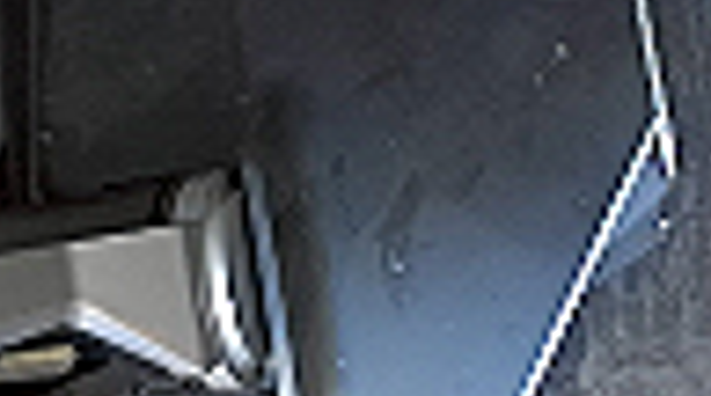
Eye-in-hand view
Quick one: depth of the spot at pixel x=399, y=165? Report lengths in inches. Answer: 15.7 in
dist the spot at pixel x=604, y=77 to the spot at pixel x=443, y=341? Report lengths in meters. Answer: 0.177 m
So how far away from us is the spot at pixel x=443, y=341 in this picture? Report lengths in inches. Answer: 15.3 in
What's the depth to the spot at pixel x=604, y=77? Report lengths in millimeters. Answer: 385 mm
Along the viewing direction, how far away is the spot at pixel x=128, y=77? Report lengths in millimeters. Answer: 466 mm
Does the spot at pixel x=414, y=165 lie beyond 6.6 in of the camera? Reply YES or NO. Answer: YES
